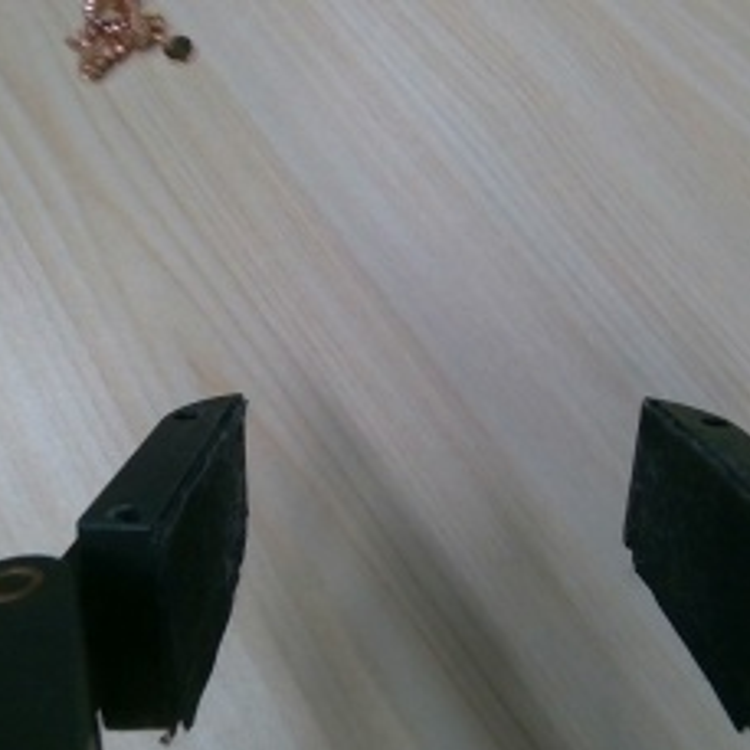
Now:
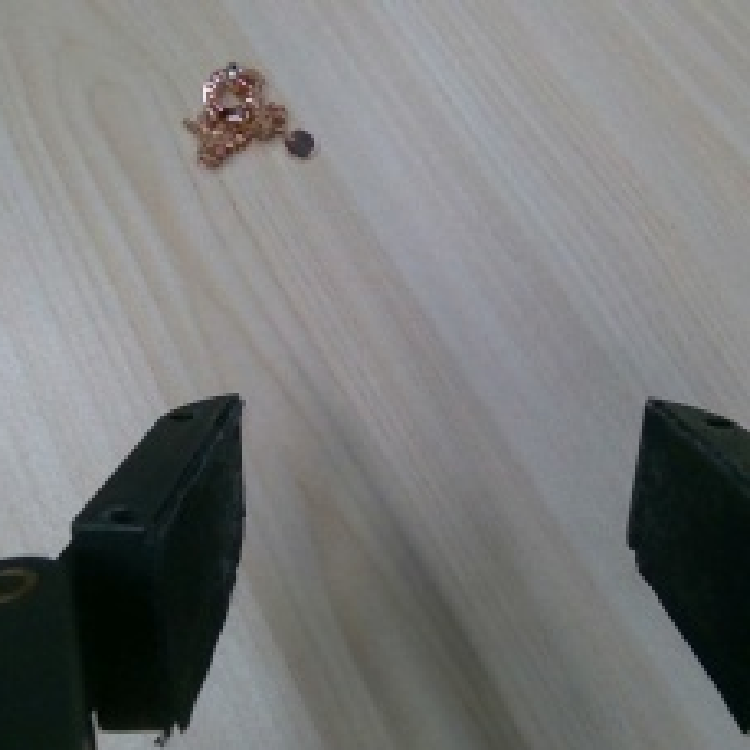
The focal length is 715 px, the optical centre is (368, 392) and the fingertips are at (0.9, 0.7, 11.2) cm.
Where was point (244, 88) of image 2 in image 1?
[121, 3]
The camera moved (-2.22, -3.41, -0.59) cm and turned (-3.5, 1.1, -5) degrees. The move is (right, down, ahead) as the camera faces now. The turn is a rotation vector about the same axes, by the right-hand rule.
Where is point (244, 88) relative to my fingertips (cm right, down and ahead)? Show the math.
Match in image 1: (121, 3)
Lens distortion: small
Corrected for the turn = (121, 3) rotated by (3.5, -1.1, 5) degrees = (134, -80)
Shift in y = -80 - 88 = -168 px
Pixels from centre = -80 - 392 = -472 px
Depth = (focal length * move down - pixels from centre * move ahead) / shift = (715 * (-3.41) - (-472) * (-0.59)) / (-168) = (-2438.15 - 278.48) / (-168) = -2716.63 / (-168) = 16.2 cm
Right of the camera = (x - centre x) * depth / focal length = (244 - 368) * 16.2 / 715 = -2.8 cm
Down from the camera = (y - centre y) * depth / focal length = (88 - 392) * 16.2 / 715 = -6.9 cm
Offset = (right, down, depth) - fingertips = (-2.8, -6.9, 16.2) - (0.9, 0.7, 11.2) = (-3.7, -7.6, 5.0) cm
Between the fingers? no
